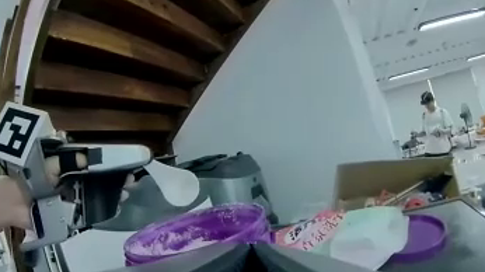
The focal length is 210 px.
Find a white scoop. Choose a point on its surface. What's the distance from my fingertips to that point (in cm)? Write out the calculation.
Where the fingertips would meet: pixel (245, 239), depth ~ 10.7 cm
White scoop: pixel (177, 182), depth ~ 25.8 cm
Ahead = object depth - fingertip depth = 25.8 - 10.7 = 15.1 cm
Right of the fingertips ~ -9.8 cm
Down from the fingertips ~ 0.3 cm
Distance = sqrt(ahead**2 + right**2 + down**2) = sqrt(15.1**2 + (-9.8)**2 + 0.3**2) = 18.0 cm
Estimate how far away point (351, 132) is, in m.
1.370
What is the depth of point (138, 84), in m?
1.328
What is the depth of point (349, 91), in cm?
136.3
